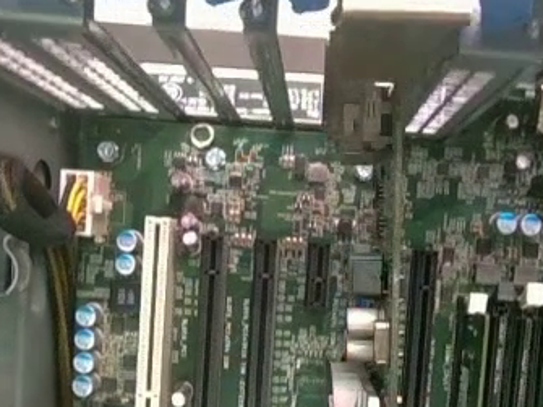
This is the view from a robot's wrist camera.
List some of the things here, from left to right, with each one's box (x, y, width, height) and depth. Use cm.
blue silver capacitor: [71, 375, 28, 24]; 24.5 cm
blue silver capacitor: [73, 352, 24, 23]; 24.4 cm
blue silver capacitor: [75, 302, 29, 26]; 24.3 cm
blue silver capacitor: [113, 253, 25, 24]; 24.2 cm
blue silver capacitor: [115, 229, 28, 24]; 24.2 cm
blue silver capacitor: [493, 211, 26, 24]; 24.4 cm
blue silver capacitor: [519, 212, 24, 25]; 24.2 cm

